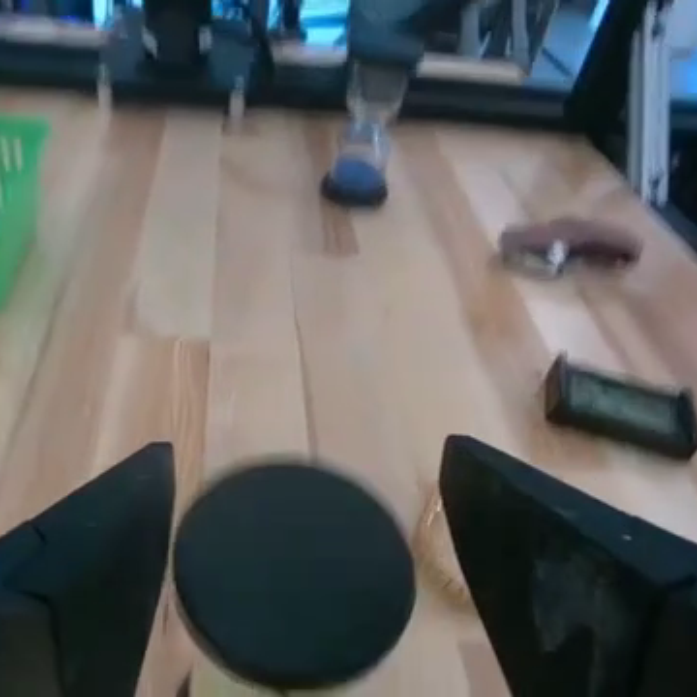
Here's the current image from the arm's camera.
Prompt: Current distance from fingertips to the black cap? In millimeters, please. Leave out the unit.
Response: 22

